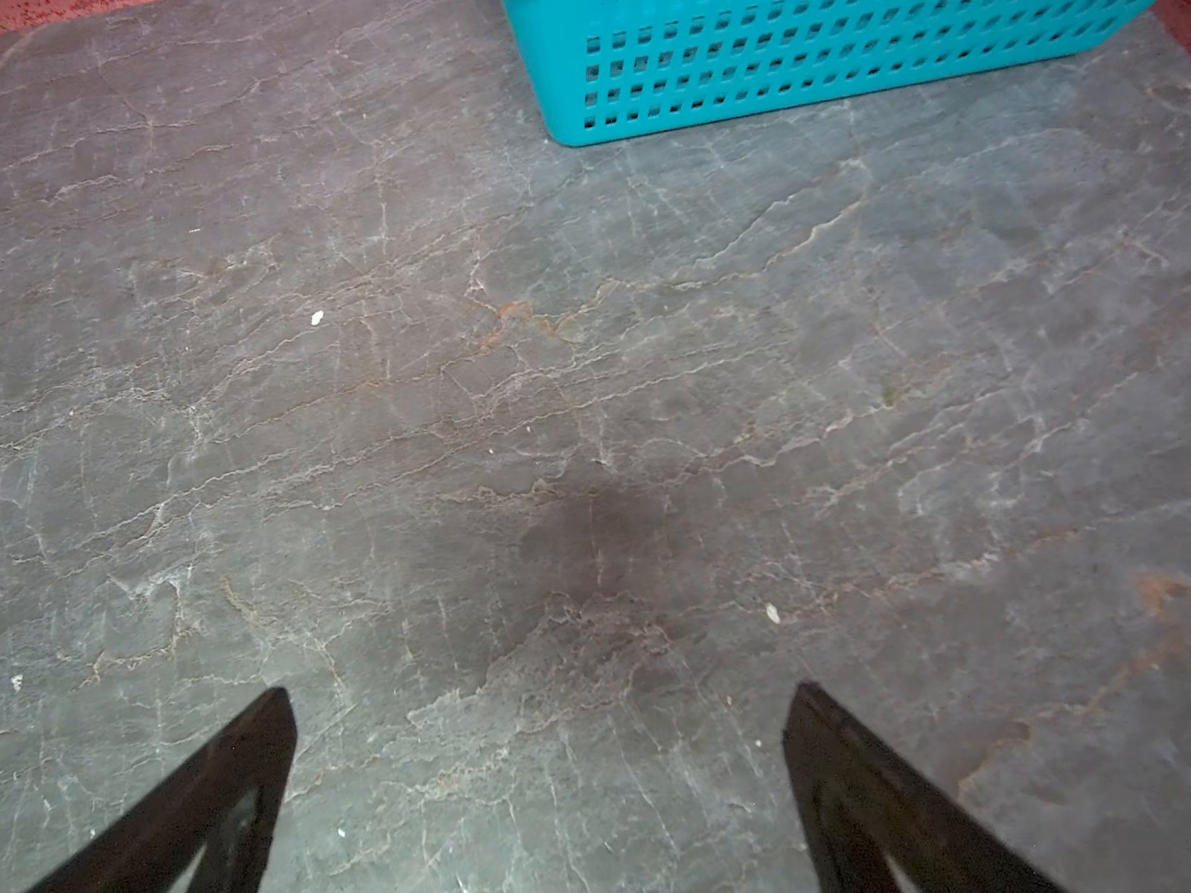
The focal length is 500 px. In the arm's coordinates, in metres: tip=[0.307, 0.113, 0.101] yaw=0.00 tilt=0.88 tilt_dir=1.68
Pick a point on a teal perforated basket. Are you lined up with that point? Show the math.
Teal perforated basket: at (633, 66)
Spot straight below the gripper: (569, 699)
Offset right in the picture ≈ 0.037 m
Offset up in the picture ≈ 0.235 m
Picture right, in the arm's axes = (cos(yaw), sin(yaw)) = (cos(0.00), sin(0.00)) = (1.000, 0.000)
Picture up, in the arm's axes = (-sin(yaw), cos(yaw)) = (0.000, 1.000)
Move = offset right × picture right + offset up × picture up = 0.037 × (1.000, 0.000) + 0.235 × (0.000, 1.000) = (0.037, 0.235) m
Target = tip + move = (0.307, 0.113) + (0.037, 0.235) = (0.344, 0.348) m
Length of the move = √(0.037² + 0.235²) = 0.238 m
Lined up (within 0.02 m)? 0.238 ≥ 0.02, so no
